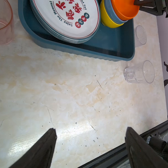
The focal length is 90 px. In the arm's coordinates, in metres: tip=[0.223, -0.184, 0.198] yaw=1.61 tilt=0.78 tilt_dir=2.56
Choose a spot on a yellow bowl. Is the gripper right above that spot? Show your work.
Yellow bowl: pixel (108, 21)
Spot straight below the gripper: (54, 109)
Error right in the picture ≈ 0.157 m
Error up in the picture ≈ 0.271 m
Picture right, in the arm's axes = (cos(yaw), sin(yaw)) = (cos(1.61), sin(1.61)) = (-0.039, 0.999)
Picture up, in the arm's axes = (-sin(yaw), cos(yaw)) = (-0.999, -0.039)
Move = error right × picture right + error up × picture up = 0.157 × (-0.039, 0.999) + 0.271 × (-0.999, -0.039) = (-0.277, 0.146) m
New position = tip + move = (0.223, -0.184) + (-0.277, 0.146) = (-0.054, -0.038) m
Length of the move = √((-0.277)² + 0.146²) = 0.313 m
Lined up (within 0.02 m)? 0.313 ≥ 0.02, so no
